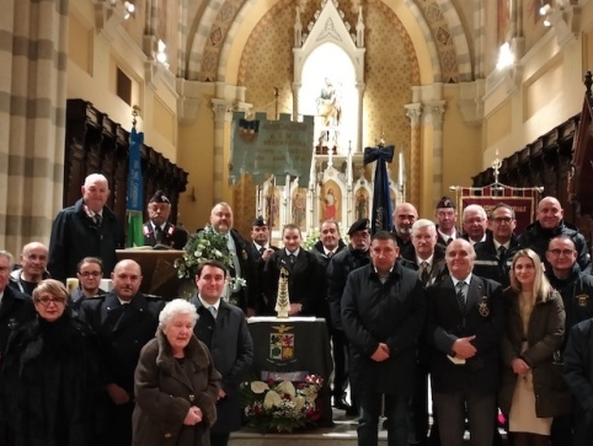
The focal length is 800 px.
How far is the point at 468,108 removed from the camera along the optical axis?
17718 mm

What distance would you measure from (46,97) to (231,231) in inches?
143

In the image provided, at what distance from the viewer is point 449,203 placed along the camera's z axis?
660cm

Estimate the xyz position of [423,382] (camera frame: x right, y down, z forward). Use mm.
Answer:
(883, 1109, 5583)

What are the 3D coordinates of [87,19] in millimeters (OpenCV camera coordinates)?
(-2898, -2839, 11172)

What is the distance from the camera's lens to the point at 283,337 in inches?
232

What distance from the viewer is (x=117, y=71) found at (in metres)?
13.0

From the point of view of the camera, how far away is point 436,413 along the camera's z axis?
205 inches

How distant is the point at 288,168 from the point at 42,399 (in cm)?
299

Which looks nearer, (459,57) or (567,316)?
(567,316)

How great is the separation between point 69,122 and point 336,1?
10407 mm

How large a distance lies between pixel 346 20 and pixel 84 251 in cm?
1453

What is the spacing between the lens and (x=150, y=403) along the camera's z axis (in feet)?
13.6

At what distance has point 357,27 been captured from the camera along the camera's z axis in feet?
62.0

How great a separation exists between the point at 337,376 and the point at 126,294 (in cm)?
240

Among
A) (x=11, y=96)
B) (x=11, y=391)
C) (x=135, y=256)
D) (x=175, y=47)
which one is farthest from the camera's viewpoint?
(x=175, y=47)

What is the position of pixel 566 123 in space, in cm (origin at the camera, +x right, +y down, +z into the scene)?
(372, -137, 1106)

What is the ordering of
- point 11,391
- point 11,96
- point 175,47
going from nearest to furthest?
point 11,391 < point 11,96 < point 175,47

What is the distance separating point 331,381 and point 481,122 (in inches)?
479

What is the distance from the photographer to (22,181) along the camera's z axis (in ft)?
28.8

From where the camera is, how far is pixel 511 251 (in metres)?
5.88

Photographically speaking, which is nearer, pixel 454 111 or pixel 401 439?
pixel 401 439

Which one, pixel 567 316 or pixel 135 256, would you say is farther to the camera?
pixel 135 256
